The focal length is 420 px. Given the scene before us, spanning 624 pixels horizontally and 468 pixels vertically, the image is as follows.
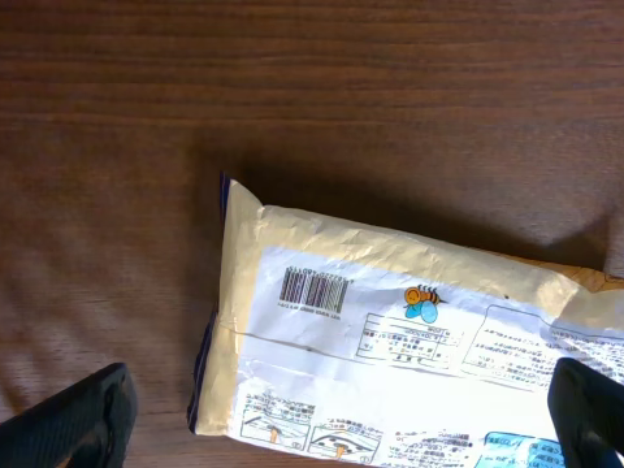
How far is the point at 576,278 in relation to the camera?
16.9 cm

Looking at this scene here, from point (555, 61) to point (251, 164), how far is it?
13.6 cm

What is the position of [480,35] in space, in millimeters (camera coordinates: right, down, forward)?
(69, -81, 166)

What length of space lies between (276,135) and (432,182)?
72 mm

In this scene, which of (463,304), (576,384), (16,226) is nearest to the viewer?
(576,384)

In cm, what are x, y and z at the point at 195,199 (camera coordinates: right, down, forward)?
(-5.1, -1.5, 19.3)

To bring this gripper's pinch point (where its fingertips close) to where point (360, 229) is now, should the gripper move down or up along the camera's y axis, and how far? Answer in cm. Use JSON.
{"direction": "up", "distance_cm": 3.6}

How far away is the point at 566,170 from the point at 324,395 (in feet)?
0.482

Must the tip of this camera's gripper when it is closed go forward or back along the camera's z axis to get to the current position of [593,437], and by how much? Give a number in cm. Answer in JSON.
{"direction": "back", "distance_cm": 1.8}

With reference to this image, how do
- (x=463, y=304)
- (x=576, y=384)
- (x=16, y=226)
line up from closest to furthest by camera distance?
(x=576, y=384) < (x=463, y=304) < (x=16, y=226)

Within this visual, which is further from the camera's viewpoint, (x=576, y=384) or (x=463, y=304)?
(x=463, y=304)

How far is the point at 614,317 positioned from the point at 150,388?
0.733 feet

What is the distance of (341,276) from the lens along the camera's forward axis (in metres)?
0.165

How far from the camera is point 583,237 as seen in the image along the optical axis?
0.624ft

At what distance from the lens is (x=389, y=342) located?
0.172m

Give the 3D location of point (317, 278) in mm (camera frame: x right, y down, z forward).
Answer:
(3, 17, 165)

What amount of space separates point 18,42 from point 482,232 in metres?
0.210

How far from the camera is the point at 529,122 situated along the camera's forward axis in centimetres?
17.5

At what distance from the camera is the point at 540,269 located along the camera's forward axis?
0.546ft

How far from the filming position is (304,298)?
0.548 feet

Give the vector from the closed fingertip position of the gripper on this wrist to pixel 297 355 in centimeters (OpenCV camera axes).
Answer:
(-1.3, 1.6, 8.1)

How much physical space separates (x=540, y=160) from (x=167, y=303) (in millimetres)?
187

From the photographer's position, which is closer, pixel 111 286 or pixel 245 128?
pixel 245 128

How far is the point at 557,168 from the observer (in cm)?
18.1

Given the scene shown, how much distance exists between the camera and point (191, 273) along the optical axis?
20.5cm

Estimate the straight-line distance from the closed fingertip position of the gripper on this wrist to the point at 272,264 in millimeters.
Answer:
77

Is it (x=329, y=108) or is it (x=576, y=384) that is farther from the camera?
(x=329, y=108)
